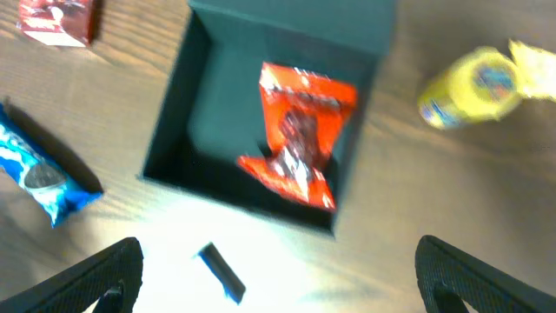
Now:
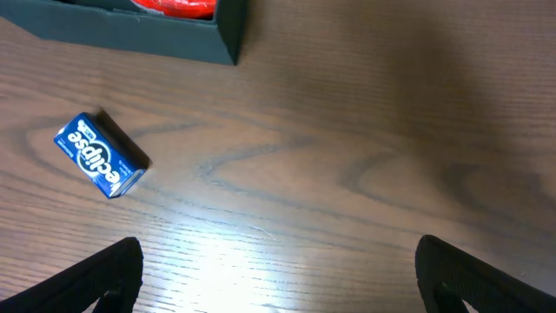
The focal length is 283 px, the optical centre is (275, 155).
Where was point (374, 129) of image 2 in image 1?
hidden
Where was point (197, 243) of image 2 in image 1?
out of view
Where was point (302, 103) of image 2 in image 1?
[376, 261]
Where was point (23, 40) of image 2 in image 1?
hidden
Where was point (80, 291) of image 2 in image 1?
on the gripper
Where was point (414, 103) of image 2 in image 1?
hidden
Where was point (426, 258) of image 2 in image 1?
on the gripper
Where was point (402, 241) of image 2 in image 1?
out of view
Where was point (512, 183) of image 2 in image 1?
out of view
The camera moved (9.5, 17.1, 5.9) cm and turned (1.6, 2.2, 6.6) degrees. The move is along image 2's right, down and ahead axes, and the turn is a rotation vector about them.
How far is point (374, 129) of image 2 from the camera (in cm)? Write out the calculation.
Match in image 1: hidden, so can't triangulate
Depth by eye ≈ 27.0 cm
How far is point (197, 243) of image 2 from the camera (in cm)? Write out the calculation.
Match in image 1: out of view, so can't triangulate
Depth by eye ≈ 26.6 cm
